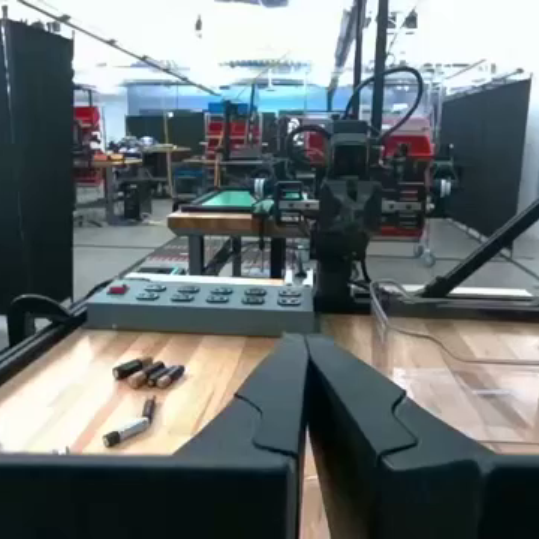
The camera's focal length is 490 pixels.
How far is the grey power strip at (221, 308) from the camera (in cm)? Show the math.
Actual size: about 31.7 cm
Edges: (86, 303), (314, 313)
Apparent size = sqrt((314 - 86)^2 + (313 - 303)^2) = 228 px
Distance from the camera = focal length * actual size / apparent size = 490 * 31.7 / 228 = 68.1 cm
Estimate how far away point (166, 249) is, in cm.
475.1
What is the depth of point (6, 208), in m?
2.769
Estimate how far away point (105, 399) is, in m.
0.500
